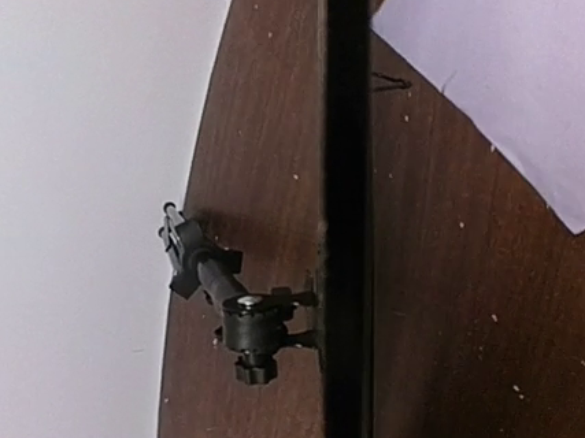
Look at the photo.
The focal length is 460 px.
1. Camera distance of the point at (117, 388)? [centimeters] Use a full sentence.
The point at (117, 388) appears at a camera distance of 72.4 cm.
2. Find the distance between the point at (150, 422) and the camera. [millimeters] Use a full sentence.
The point at (150, 422) is at a depth of 762 mm.
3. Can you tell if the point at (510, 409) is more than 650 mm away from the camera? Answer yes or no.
no
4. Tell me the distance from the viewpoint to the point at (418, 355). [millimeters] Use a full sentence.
The estimated depth of the point at (418, 355) from the camera is 329 mm.
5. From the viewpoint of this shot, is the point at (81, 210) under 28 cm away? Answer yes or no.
no
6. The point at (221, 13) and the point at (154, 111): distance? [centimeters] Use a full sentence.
distance from the point at (221, 13) to the point at (154, 111) is roughly 21.0 cm
